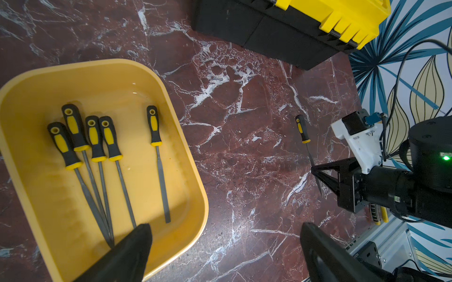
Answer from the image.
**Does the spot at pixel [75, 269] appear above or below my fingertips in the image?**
below

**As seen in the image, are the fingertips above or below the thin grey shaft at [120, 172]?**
below

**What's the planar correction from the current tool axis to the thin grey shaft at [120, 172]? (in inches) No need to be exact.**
6 left / 2 down

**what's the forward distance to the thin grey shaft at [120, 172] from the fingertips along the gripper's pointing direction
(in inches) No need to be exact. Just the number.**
5

